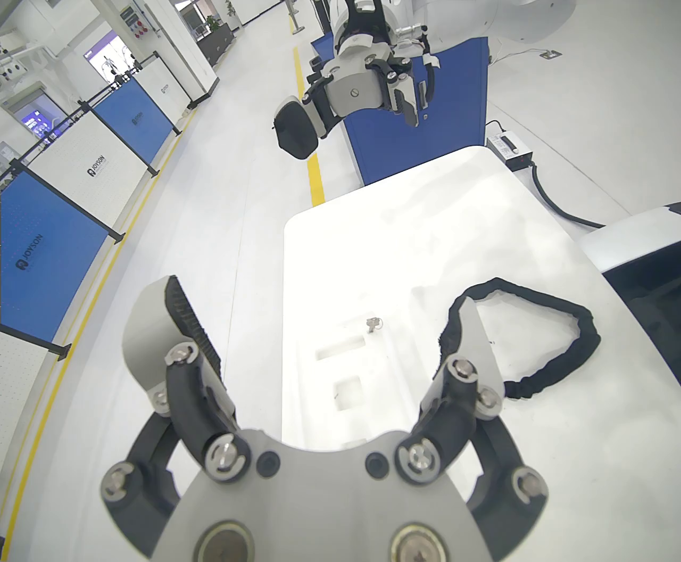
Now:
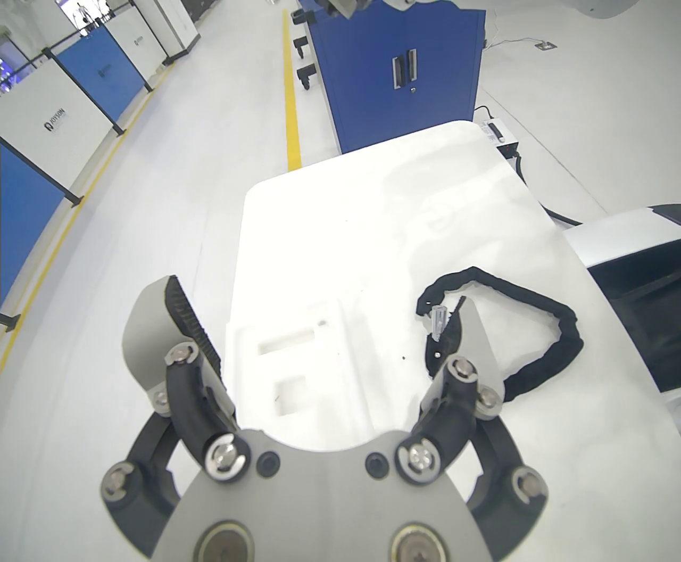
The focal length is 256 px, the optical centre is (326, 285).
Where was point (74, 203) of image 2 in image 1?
[116, 239]
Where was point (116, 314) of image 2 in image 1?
hidden
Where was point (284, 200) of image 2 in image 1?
[320, 230]
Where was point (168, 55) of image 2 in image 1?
[192, 100]
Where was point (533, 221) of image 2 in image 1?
[548, 233]
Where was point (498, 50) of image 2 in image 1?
[503, 64]
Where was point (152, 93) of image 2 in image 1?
[181, 136]
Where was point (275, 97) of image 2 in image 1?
hidden
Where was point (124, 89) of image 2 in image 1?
[155, 134]
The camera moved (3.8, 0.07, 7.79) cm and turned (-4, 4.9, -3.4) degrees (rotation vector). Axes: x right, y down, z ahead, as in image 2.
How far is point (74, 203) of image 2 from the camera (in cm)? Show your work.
Match in image 1: (116, 239)
Lens distortion: too large to triangulate
Estimated depth ≈ 253.0 cm
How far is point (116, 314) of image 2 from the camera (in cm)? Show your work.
Match in image 1: hidden, so can't triangulate
Estimated depth ≈ 153.2 cm
